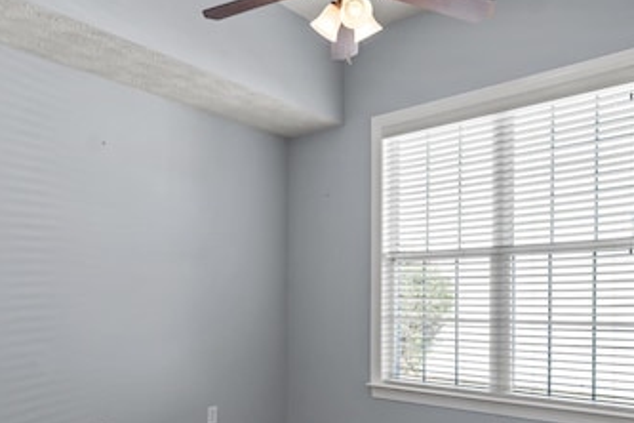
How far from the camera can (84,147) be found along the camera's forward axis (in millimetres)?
3391

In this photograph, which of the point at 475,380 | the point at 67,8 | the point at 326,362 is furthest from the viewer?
the point at 326,362

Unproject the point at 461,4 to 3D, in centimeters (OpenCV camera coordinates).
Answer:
(57, -81, 238)

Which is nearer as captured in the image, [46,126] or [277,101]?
[46,126]

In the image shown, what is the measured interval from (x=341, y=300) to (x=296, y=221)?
2.52 feet

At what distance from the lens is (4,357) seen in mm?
2884

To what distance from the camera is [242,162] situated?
4387 millimetres

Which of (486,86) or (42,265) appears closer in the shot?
(42,265)

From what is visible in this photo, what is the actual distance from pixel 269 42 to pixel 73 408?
2.59 meters

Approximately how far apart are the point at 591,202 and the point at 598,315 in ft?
2.04

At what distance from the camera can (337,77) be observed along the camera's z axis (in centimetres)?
447

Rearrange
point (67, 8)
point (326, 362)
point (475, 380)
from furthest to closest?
point (326, 362) → point (475, 380) → point (67, 8)

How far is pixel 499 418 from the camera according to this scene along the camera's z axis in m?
3.38

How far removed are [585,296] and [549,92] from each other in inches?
46.9

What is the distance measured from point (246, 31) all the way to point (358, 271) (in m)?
1.80

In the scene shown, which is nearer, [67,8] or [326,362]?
[67,8]

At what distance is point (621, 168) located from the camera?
3.14 meters

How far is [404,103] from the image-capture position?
4.10 meters

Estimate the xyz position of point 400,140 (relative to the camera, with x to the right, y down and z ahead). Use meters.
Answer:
(0.59, -0.49, 4.16)

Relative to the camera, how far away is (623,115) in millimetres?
3173

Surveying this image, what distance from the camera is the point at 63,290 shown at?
3.20m

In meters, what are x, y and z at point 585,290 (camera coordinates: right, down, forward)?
(1.50, 0.45, 3.18)

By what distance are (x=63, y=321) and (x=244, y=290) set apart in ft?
4.66
